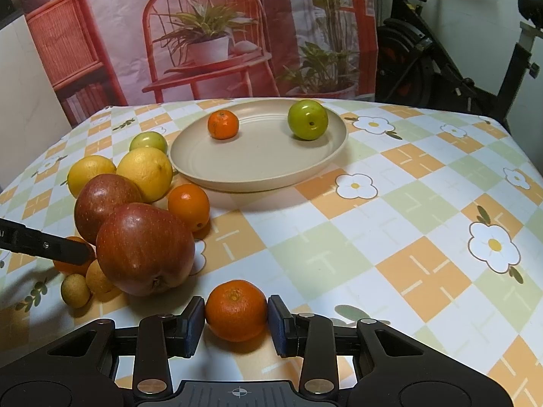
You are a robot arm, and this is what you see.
1. What would you say the width of the tangerine is? Write numbers in words.
four centimetres
2. How far off is the exercise bike from whoever took this picture? Write numbers in words.
seventy-one centimetres
3. what's the real distance the beige plate near column 257, row 161 to the exercise bike near column 437, row 48
Write numbers in words.
one hundred eight centimetres
4. How far is the green fruit from where the picture was taken? Write numbers in words.
twenty-eight centimetres
